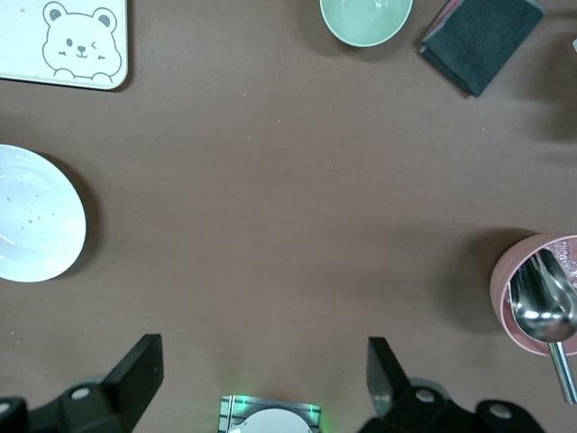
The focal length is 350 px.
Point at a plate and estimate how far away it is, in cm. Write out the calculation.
Location: (42, 218)
Endpoints: (43, 158), (43, 280)
Size in the image = 280 - 158 = 122 px
True size ≈ 20.3 cm
Distance = focal length * true size / size in the image = 350 * 20.3 / 122 = 58.2 cm
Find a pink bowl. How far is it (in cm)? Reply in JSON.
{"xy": [516, 256], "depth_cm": 52.1}
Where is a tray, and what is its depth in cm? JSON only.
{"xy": [63, 42], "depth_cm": 50.8}
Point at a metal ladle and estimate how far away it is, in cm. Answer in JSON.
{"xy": [544, 295], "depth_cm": 54.3}
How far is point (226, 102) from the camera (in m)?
0.530
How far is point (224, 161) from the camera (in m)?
0.553
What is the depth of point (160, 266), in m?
0.602
